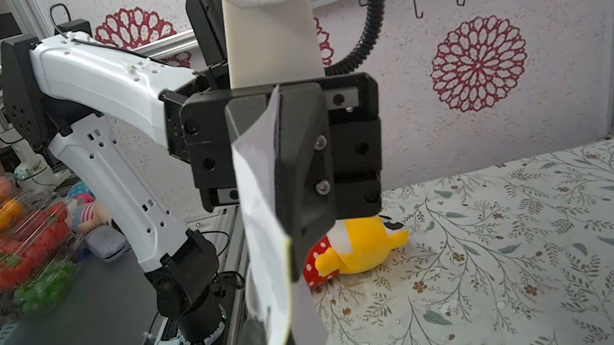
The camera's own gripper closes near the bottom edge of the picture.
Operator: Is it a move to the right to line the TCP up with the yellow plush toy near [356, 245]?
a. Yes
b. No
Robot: a
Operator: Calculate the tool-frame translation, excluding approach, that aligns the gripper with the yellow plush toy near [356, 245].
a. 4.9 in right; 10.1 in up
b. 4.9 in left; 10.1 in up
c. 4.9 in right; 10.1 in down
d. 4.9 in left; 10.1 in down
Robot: c
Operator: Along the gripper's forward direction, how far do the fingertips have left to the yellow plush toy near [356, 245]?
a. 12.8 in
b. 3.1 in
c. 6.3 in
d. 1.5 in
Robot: a
